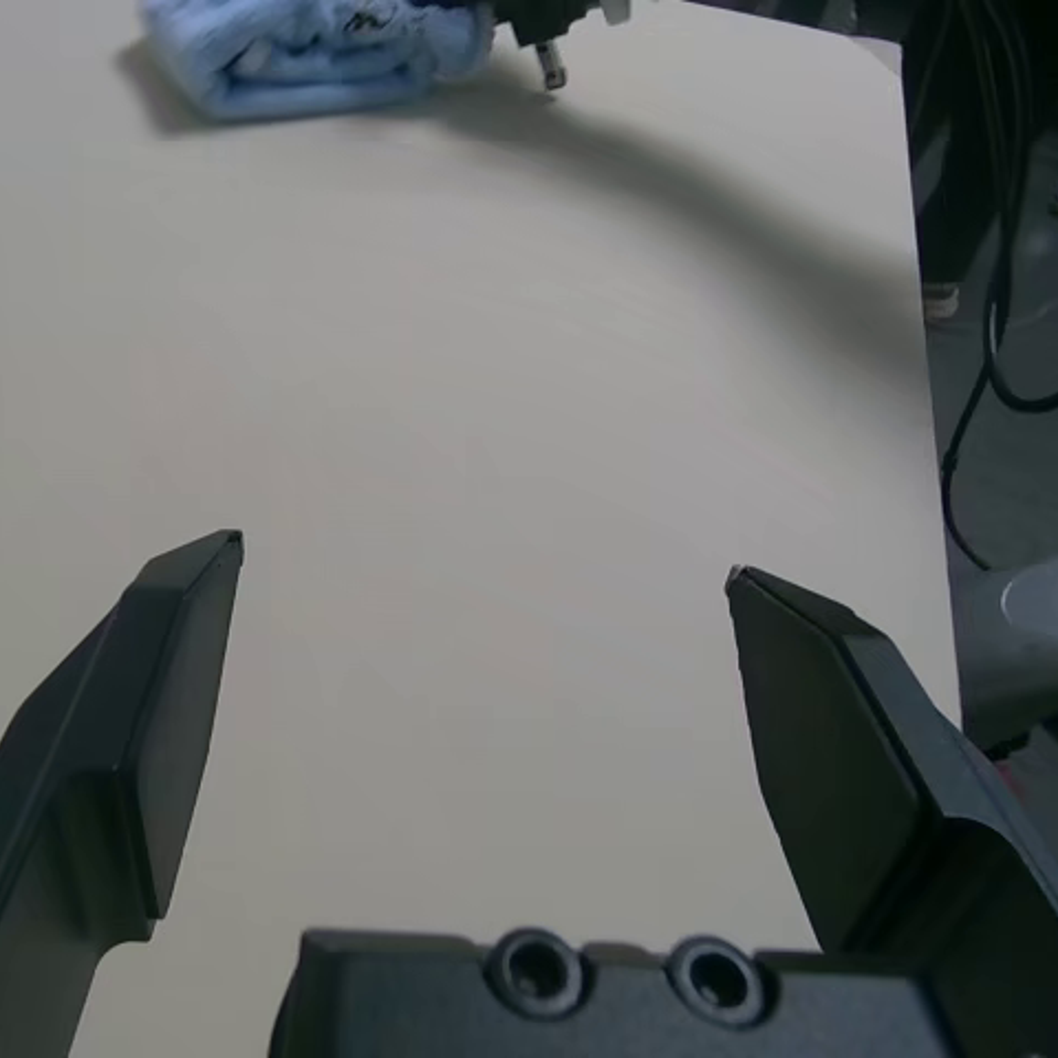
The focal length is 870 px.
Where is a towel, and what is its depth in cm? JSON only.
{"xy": [247, 60], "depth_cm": 44.1}
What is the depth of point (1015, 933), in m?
0.072
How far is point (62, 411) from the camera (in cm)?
31.0
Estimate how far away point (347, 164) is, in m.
0.429
